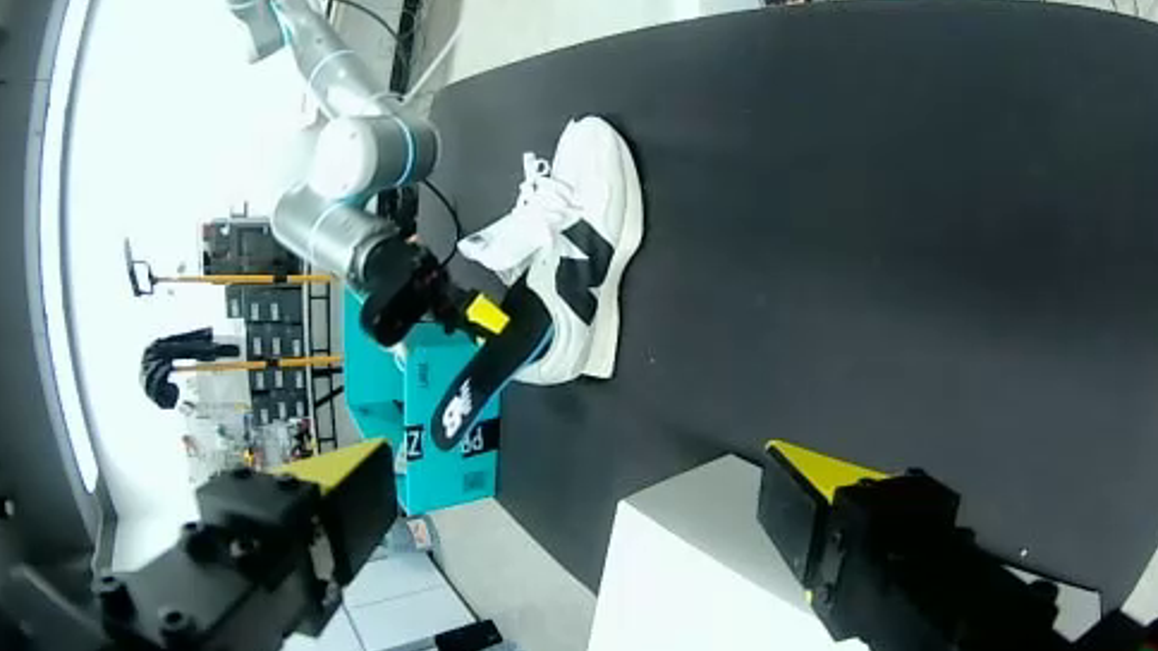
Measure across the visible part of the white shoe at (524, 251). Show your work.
Real span ~ 17.0 cm
Opposite edges: (462, 251), (635, 251)
Apparent span = 635 - 462 = 173 px
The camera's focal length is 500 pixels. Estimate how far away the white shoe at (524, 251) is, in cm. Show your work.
Depth = focal length * real span / apparent span = 500 * 17.0 / 173 = 49.1 cm
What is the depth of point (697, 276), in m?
0.458
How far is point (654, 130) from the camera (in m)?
0.496
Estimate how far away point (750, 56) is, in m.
0.403
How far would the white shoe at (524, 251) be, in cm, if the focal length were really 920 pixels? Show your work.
Depth = focal length * real span / apparent span = 920 * 17.0 / 173 = 90.4 cm
